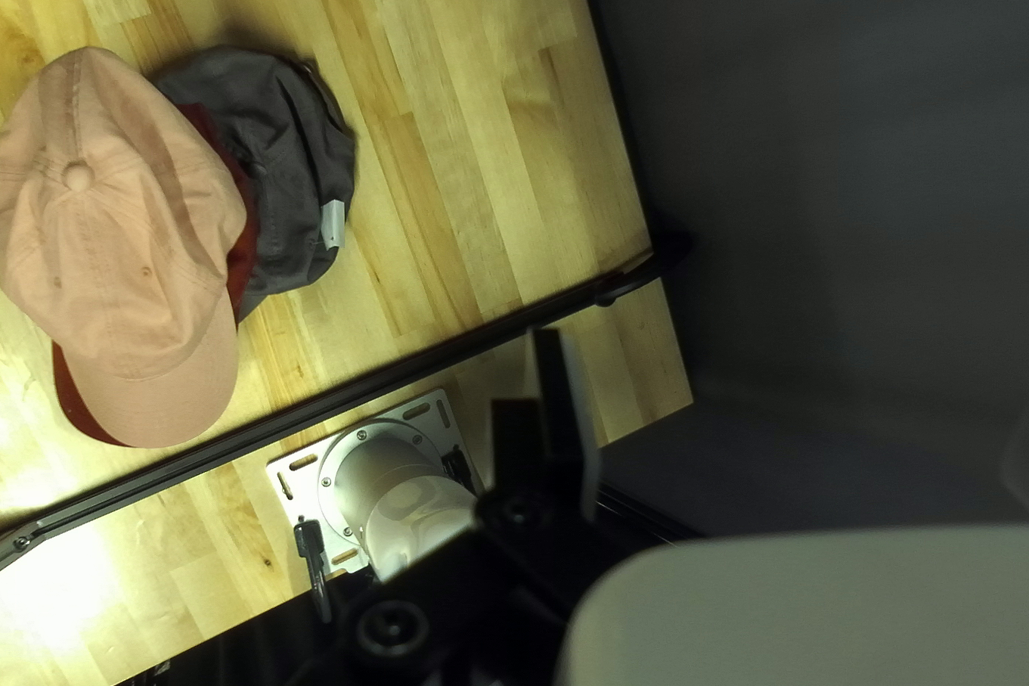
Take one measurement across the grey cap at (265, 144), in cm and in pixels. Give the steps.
True span: about 18.7 cm
Edge pixels: (230, 46), (315, 279)
Apparent span = sqrt((315 - 230)^2 + (279 - 46)^2) = 248 px
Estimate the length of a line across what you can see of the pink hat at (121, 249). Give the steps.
True span: about 16.6 cm
Edge pixels: (29, 315), (230, 174)
Apparent span = sqrt((230 - 29)^2 + (315 - 174)^2) = 246 px
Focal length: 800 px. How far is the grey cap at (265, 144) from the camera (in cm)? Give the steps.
Depth = focal length * true span / apparent span = 800 * 18.7 / 248 = 60.3 cm
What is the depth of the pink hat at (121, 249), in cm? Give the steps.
Depth = focal length * true span / apparent span = 800 * 16.6 / 246 = 54.0 cm
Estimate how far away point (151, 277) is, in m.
0.54
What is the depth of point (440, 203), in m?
0.73
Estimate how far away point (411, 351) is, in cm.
74.9
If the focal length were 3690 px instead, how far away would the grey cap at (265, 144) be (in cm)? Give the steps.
Depth = focal length * true span / apparent span = 3690 * 18.7 / 248 = 278.2 cm
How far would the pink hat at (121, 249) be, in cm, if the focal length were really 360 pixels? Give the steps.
Depth = focal length * true span / apparent span = 360 * 16.6 / 246 = 24.3 cm
